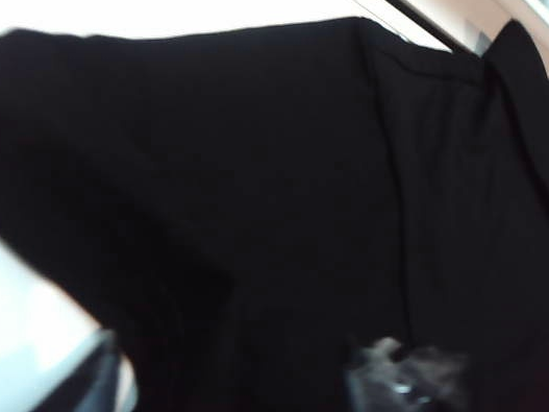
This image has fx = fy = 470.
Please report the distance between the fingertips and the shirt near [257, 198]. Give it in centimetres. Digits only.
6.6
